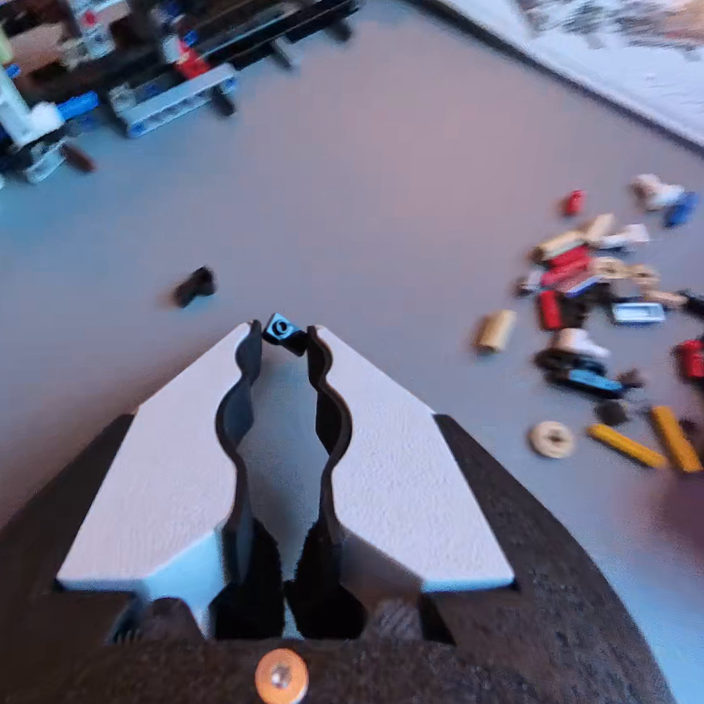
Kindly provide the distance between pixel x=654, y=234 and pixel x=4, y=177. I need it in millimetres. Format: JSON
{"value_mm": 274}

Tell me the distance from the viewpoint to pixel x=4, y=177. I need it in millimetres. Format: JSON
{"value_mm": 171}

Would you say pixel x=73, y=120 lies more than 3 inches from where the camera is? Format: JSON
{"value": true}

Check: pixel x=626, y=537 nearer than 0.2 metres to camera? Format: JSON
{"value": true}

